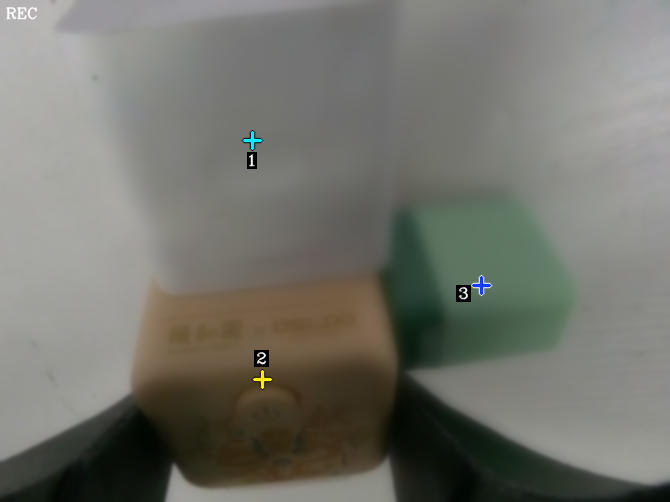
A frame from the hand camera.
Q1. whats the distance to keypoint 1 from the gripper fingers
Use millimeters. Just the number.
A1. 82

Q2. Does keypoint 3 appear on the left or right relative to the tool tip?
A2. right

